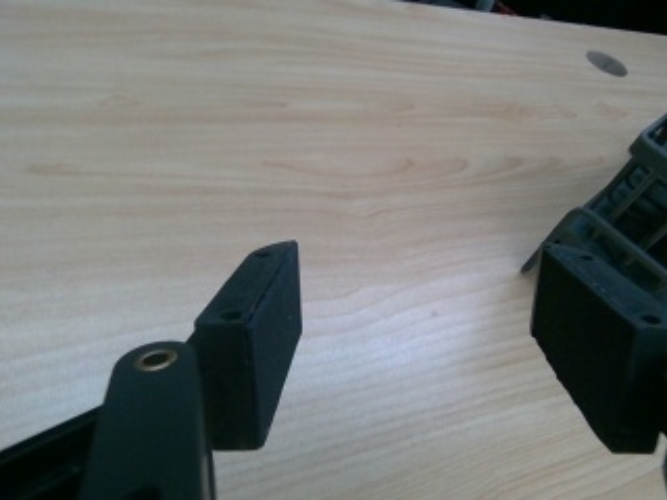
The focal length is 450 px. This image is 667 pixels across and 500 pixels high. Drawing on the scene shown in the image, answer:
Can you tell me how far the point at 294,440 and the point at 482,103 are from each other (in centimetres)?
30.6

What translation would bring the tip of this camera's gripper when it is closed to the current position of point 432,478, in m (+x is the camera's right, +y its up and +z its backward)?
(0.021, -0.087, -0.072)

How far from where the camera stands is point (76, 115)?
0.894ft

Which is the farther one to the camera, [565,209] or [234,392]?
[565,209]

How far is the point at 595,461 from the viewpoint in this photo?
0.198 meters

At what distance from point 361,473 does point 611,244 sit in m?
0.168

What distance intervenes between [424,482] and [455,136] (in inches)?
9.46

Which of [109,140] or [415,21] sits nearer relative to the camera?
[109,140]

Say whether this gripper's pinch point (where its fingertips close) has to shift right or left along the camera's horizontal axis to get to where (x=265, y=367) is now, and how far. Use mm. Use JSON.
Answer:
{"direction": "left", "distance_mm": 31}

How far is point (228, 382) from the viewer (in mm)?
73

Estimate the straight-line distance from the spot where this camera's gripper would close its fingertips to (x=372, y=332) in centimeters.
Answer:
11.3

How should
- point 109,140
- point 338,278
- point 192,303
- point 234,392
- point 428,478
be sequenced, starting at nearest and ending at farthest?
point 234,392, point 428,478, point 192,303, point 338,278, point 109,140

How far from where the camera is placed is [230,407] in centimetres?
7.4

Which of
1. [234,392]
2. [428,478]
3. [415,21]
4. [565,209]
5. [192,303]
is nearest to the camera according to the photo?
[234,392]

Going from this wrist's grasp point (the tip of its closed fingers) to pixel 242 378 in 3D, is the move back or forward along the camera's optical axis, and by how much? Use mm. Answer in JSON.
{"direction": "back", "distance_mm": 39}

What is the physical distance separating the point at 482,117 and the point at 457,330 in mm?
202

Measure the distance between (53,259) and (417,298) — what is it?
174 millimetres

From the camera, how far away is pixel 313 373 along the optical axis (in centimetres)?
20.3

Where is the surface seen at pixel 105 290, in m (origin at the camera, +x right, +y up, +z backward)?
(-0.101, -0.018, -0.211)

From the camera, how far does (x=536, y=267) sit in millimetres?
265

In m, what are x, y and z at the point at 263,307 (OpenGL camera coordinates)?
(-0.011, -0.010, -0.077)

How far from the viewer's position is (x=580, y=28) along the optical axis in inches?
20.40

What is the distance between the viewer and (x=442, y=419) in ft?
0.654

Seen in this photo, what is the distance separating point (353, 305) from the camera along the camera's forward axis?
0.748ft

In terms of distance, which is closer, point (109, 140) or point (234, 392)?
point (234, 392)

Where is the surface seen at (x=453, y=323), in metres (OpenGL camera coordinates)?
(0.063, -0.039, -0.231)

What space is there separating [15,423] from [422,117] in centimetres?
29.4
